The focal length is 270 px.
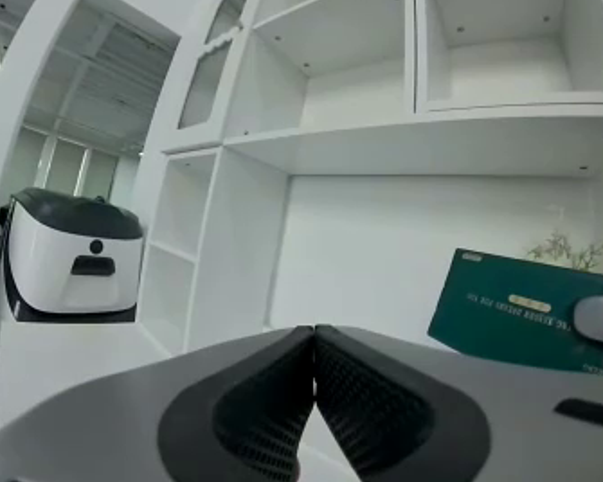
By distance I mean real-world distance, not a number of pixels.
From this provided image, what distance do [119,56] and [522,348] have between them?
10.636 feet

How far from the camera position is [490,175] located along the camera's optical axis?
0.444 meters

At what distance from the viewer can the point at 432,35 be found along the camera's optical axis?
329mm

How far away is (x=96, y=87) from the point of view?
2636 mm

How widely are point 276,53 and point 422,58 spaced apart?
46.2cm

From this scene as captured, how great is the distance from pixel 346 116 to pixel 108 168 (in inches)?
278.39

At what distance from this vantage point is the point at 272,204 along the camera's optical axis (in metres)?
0.701

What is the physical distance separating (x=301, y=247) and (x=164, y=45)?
2.092 metres

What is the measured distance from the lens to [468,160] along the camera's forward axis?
0.391 meters

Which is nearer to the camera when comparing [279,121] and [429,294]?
[429,294]

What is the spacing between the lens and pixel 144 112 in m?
3.372

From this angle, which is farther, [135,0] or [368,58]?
[135,0]

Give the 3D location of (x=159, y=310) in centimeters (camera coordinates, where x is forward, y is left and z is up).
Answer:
(73.6, 40.5, -20.7)

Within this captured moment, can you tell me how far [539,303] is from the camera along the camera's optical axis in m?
0.157

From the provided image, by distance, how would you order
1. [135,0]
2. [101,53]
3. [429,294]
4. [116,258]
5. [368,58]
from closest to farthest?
[429,294], [368,58], [116,258], [135,0], [101,53]

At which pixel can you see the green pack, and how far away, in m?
(539, 312), 0.156 m

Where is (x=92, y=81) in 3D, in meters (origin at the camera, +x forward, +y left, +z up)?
(2.483, 2.581, 1.839)

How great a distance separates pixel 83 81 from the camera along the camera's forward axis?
2.484 metres
